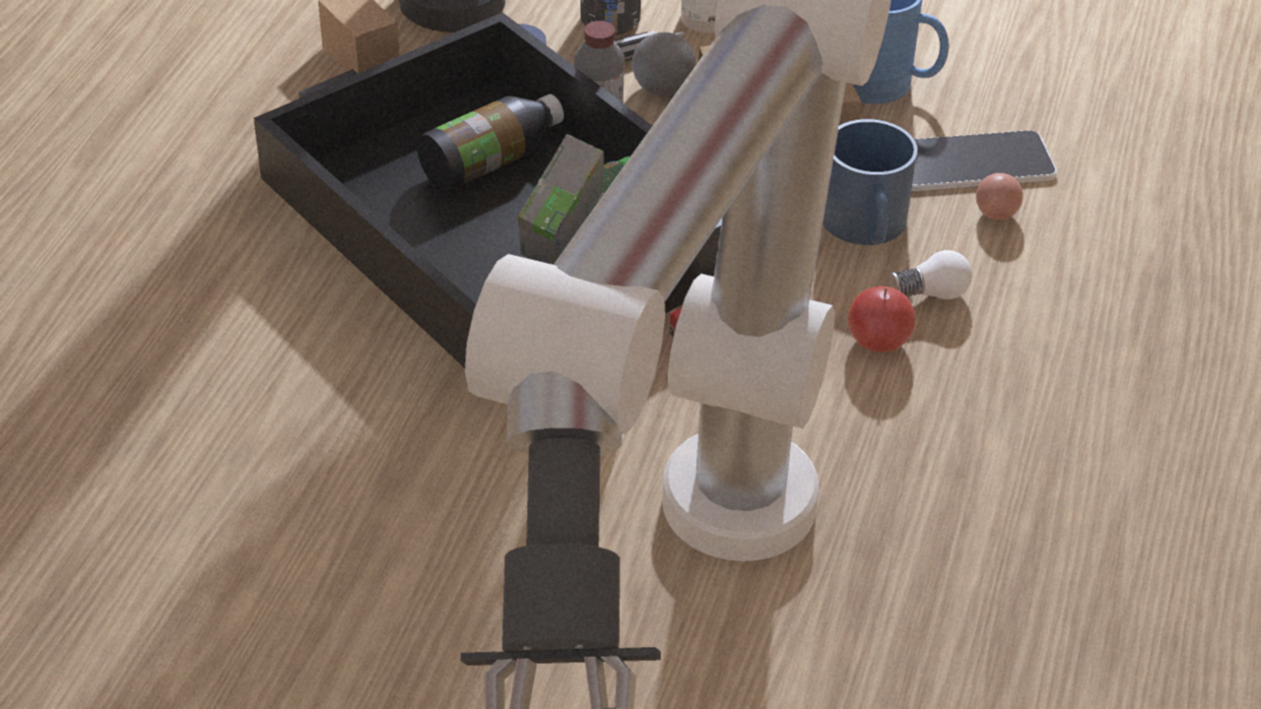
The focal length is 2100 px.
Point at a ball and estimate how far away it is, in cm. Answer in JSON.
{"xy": [663, 63], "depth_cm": 215.5}
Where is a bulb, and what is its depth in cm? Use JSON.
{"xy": [935, 277], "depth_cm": 194.8}
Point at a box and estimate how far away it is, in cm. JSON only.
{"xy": [561, 201], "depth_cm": 186.2}
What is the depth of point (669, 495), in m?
1.741
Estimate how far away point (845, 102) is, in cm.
211.9
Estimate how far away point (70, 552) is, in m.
1.725
